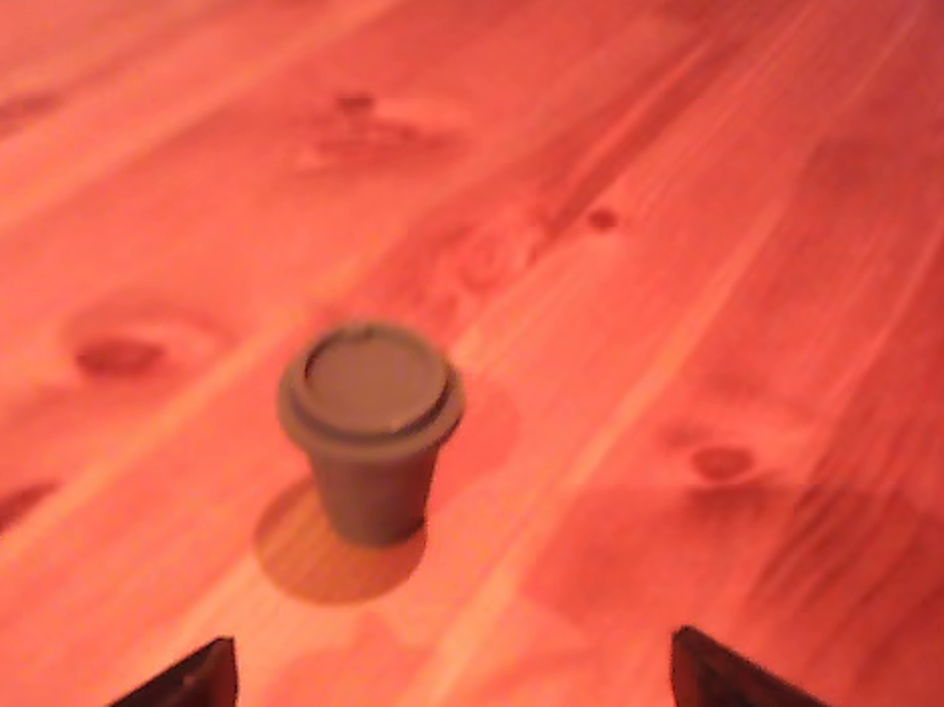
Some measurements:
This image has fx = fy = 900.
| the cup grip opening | 0.032 metres |
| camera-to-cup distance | 0.170 metres |
